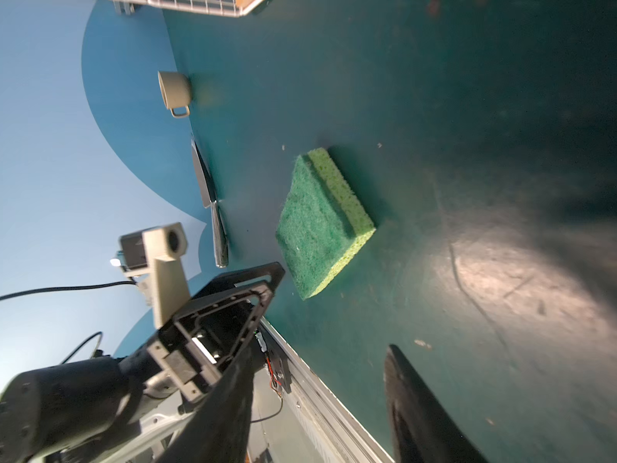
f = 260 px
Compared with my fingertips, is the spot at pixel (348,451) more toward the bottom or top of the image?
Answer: Bottom.
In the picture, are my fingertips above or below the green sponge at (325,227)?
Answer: Below.
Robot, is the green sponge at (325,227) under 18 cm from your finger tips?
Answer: Yes.
